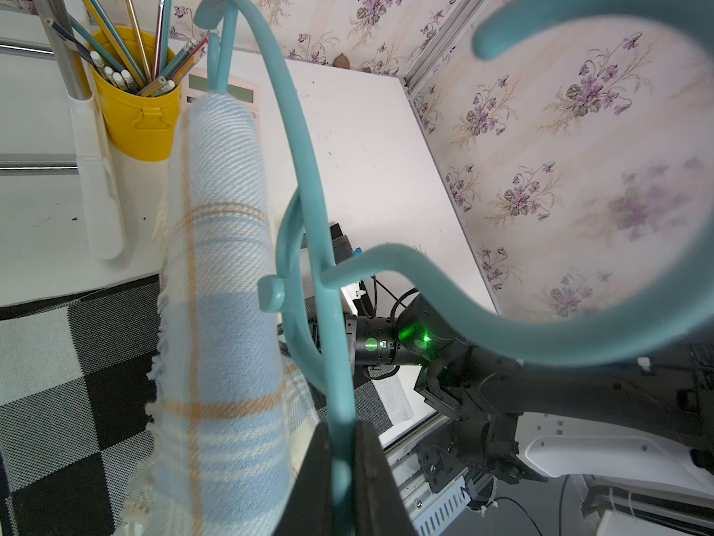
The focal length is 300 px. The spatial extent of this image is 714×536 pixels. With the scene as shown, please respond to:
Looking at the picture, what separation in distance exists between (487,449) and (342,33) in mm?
794

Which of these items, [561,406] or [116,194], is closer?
[561,406]

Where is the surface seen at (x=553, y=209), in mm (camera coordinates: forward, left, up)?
(663, -423, 119)

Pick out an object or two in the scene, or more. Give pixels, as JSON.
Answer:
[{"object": "plaid scarf", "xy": [220, 278]}, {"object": "teal hanger", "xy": [295, 153]}]

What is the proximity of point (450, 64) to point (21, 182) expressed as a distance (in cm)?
86.5

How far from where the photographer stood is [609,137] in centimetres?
57.1

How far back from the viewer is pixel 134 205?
1.277 feet

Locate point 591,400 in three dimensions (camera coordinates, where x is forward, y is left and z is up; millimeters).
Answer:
(260, -196, -104)

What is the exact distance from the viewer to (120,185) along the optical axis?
388 millimetres

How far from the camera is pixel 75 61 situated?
30.6cm

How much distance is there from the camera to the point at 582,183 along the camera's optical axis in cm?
61.5

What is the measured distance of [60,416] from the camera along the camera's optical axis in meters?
0.296

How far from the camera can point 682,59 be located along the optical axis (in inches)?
19.13

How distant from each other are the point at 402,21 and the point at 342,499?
2.807 ft

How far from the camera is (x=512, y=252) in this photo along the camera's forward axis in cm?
74.6

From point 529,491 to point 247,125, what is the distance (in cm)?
74.8

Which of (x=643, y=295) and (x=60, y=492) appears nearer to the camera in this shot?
(x=643, y=295)
